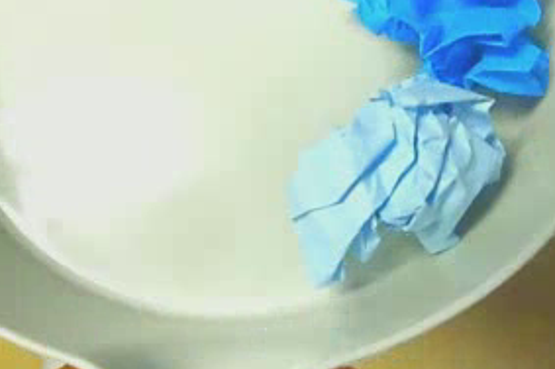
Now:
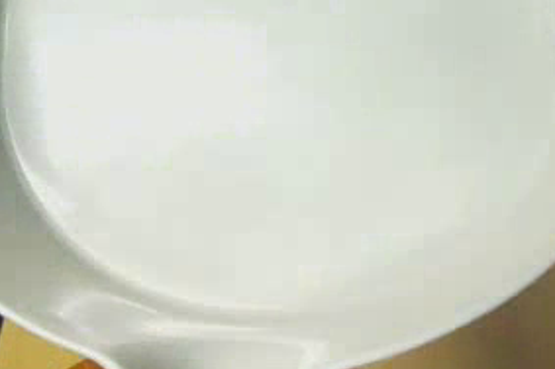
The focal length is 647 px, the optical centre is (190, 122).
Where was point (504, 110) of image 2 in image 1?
out of view
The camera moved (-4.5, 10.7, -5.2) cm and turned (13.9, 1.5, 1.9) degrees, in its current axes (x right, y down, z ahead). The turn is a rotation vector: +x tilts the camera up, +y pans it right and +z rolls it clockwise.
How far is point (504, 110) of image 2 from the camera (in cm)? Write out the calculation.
In image 1: out of view, so can't triangulate
Estimated depth ~ 14.3 cm
